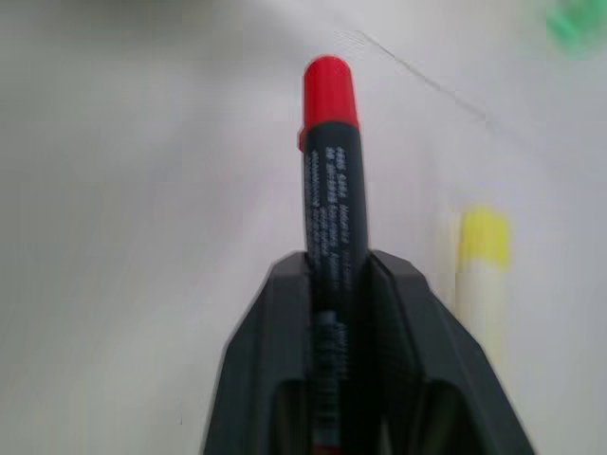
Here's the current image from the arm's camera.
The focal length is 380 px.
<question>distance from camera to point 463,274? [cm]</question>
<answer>Approx. 19.7 centimetres</answer>
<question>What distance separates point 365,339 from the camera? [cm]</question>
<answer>Approx. 7.6 centimetres</answer>
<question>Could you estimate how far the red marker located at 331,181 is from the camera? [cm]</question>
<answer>Approx. 8.9 centimetres</answer>
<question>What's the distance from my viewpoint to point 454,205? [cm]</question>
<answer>Approx. 22.1 centimetres</answer>
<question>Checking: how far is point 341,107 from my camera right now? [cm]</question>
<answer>Approx. 9.8 centimetres</answer>
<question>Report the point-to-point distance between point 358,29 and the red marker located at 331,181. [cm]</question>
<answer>Approx. 22.2 centimetres</answer>
